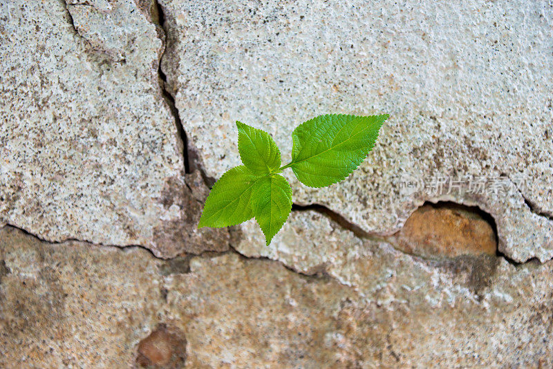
- Nearer to camera: the weathered stone at pixel 446,233, or the green leaf at pixel 332,146?
[A] the weathered stone
[B] the green leaf
- [B] the green leaf
- Work out how far the young plant is from the camera's viewpoint.
[A] 295 mm
[B] 1355 mm
[C] 490 mm
[D] 815 mm
- [A] 295 mm
- Quick one: depth of the spot at 316,4?
[A] 348 mm
[B] 700 mm
- [A] 348 mm
- How far is the spot at 342,41 from me, looking through this camera?
[A] 189 mm
[B] 344 mm
[C] 625 mm
- [B] 344 mm
